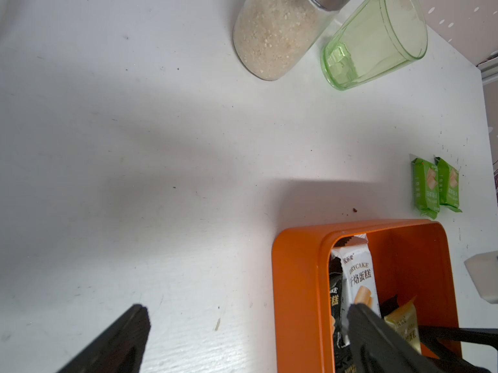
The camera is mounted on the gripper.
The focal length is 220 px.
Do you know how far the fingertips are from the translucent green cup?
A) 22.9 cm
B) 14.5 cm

A) 22.9 cm

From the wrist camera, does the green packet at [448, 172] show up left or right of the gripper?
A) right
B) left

A) right

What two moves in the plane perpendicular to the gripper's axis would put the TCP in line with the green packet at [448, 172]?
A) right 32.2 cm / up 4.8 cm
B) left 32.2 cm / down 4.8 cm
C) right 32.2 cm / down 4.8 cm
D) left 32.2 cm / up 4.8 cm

C) right 32.2 cm / down 4.8 cm

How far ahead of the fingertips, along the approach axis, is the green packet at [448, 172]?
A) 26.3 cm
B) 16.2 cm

A) 26.3 cm

